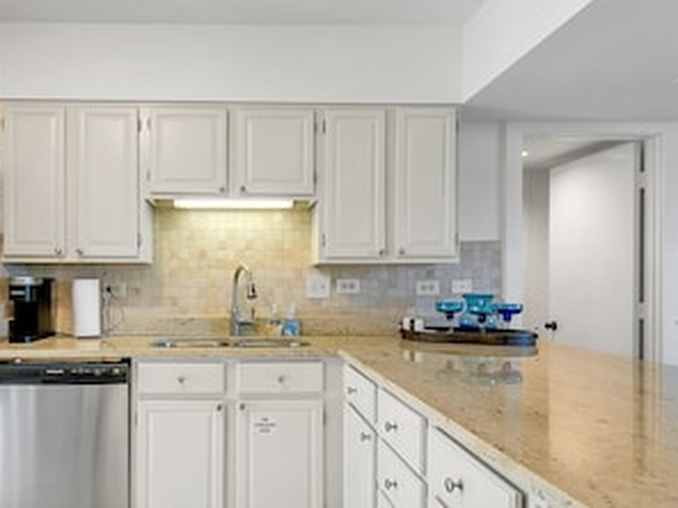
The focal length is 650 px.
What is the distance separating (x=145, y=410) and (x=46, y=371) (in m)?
0.48

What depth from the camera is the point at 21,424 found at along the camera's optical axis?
265 cm

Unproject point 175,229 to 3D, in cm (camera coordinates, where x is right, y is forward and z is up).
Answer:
(-94, 355, 13)

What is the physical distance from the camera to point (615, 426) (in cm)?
129

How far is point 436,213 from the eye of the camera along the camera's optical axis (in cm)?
349

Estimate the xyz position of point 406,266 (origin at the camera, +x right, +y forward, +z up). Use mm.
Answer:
(354, 3744, -83)

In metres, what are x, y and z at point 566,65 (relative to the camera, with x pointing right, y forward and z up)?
(0.95, 3.03, 0.80)

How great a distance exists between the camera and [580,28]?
2.61 meters

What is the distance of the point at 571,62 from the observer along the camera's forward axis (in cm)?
301

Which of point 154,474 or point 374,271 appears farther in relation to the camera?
point 374,271

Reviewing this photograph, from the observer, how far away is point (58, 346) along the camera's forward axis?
2908mm

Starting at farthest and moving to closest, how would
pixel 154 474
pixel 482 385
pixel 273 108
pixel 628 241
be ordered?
pixel 628 241, pixel 273 108, pixel 154 474, pixel 482 385

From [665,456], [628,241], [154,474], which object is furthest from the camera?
[628,241]

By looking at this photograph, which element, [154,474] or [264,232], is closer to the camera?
[154,474]

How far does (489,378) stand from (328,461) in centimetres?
125

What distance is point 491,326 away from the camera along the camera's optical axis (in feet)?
10.8

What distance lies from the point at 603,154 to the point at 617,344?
1.29 metres

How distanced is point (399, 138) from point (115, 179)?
148 cm

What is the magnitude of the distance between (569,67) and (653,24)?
485 millimetres

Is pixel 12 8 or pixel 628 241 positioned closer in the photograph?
pixel 12 8

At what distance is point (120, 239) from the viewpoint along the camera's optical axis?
3187mm

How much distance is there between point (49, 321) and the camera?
3.26 metres

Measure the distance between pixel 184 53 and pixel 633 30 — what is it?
1993 millimetres
